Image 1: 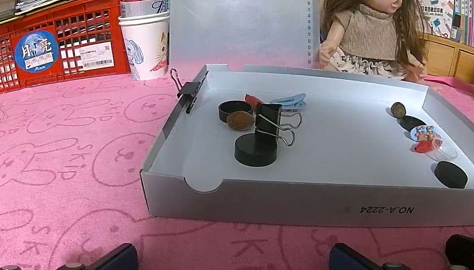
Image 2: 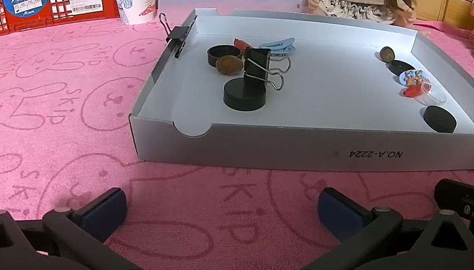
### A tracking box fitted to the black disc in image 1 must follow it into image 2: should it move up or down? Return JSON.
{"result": "up"}

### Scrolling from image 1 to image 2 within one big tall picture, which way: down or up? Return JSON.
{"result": "down"}

